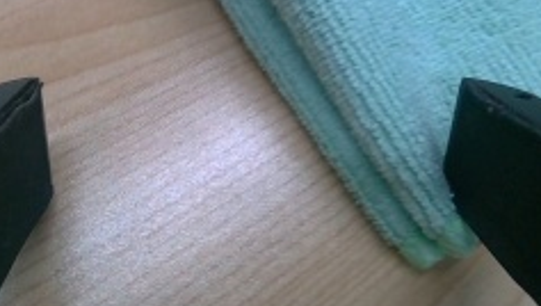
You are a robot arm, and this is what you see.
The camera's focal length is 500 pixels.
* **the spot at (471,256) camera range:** 11.2 centimeters.
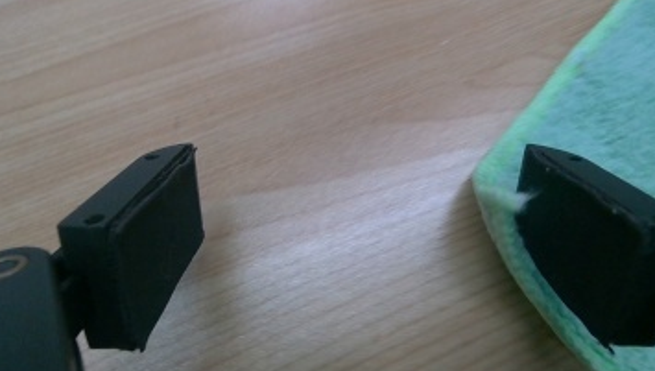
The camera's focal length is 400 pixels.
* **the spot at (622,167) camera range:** 9.8 centimeters.
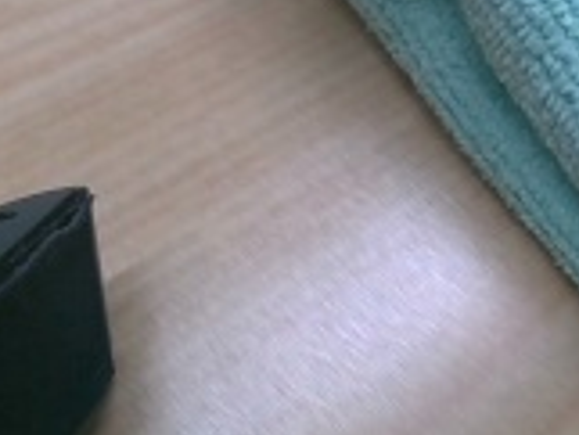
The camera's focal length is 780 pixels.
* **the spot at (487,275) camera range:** 10.4 centimeters.
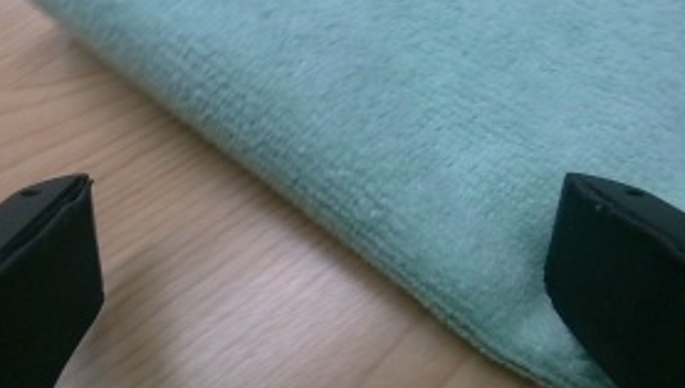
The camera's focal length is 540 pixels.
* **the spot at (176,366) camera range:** 9.7 centimeters.
